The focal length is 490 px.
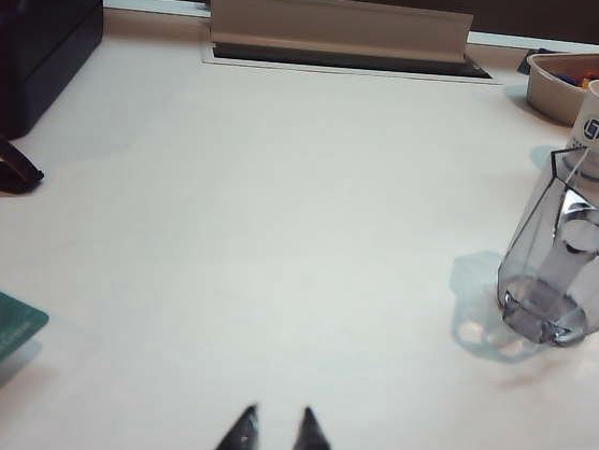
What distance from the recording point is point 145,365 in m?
0.26

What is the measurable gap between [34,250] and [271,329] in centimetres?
15.4

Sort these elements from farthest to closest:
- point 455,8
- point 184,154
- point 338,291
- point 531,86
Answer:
1. point 455,8
2. point 531,86
3. point 184,154
4. point 338,291

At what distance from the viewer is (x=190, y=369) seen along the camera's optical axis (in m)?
0.26

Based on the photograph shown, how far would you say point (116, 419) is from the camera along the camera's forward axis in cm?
23.2

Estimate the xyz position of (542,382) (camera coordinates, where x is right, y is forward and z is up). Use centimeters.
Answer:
(14.2, 27.7, -9.2)

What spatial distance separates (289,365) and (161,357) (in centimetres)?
6.7

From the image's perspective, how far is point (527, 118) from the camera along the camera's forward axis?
57.2 cm

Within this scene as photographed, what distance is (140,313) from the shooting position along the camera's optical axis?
0.28m

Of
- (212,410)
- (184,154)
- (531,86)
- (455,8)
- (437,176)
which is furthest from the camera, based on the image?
(455,8)

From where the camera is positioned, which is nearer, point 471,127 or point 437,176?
point 437,176

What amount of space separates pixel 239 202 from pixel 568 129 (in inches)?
16.56

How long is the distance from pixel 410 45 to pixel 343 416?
58.6cm

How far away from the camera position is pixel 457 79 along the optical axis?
0.64m

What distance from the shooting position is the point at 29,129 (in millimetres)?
404

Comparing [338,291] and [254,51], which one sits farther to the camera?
[254,51]

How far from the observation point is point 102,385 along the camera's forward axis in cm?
24.5

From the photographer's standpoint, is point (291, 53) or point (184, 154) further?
point (291, 53)

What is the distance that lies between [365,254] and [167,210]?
14.4 centimetres

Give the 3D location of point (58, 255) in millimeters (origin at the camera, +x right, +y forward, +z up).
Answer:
(-147, 308, -19)

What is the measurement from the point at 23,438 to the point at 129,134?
26.8 centimetres

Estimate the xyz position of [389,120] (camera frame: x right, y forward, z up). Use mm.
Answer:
(96, 517, 112)

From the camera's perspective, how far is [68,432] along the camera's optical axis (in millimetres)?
226
